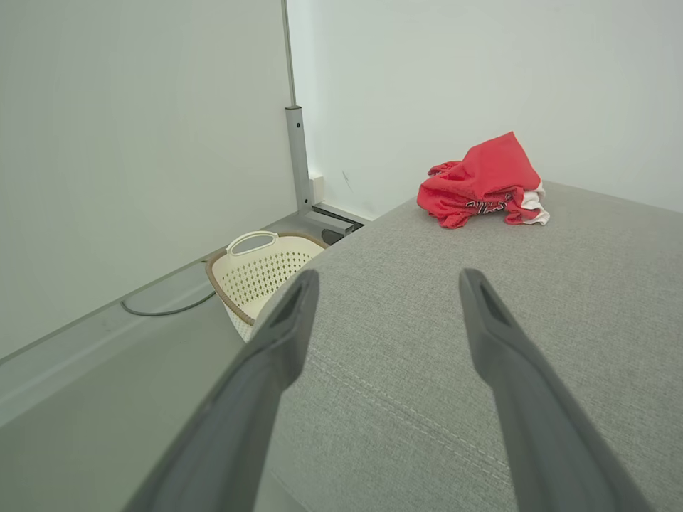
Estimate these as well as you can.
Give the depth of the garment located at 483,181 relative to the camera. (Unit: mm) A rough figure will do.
384

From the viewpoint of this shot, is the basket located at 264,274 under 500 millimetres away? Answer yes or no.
No.

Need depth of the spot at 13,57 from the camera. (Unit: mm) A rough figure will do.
528

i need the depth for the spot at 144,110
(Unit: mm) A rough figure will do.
687

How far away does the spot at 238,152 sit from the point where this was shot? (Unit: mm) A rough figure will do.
868

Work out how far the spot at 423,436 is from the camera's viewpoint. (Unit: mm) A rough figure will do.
220

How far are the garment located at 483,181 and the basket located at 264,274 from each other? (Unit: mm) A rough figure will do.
582

